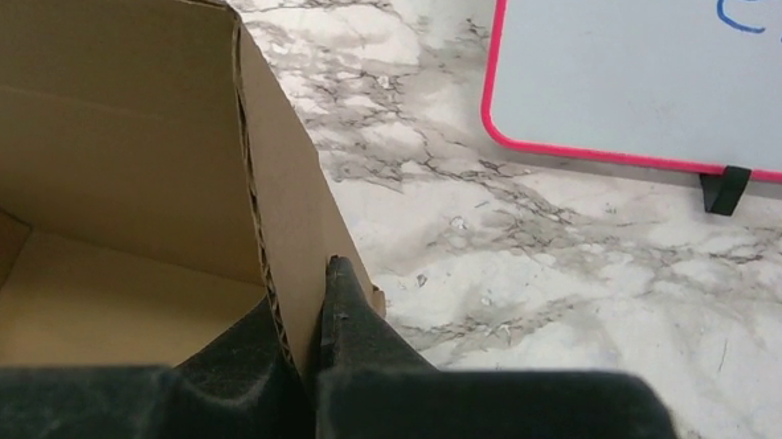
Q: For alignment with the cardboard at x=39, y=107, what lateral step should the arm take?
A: Left 0.086 meters
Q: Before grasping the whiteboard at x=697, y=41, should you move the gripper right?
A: Yes
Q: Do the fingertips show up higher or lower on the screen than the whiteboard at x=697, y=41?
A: Lower
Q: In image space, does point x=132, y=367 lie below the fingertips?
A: Yes
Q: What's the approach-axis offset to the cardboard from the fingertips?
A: 0.049 meters
